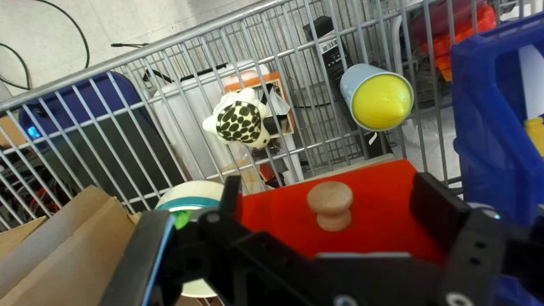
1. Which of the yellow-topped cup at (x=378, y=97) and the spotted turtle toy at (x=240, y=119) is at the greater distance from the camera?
The spotted turtle toy
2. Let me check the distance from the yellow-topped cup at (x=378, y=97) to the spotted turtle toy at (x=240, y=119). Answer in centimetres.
About 12.5 cm
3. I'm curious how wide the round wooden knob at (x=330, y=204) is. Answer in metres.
About 0.022 m
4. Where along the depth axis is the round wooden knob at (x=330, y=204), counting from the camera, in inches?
About 6.4 in
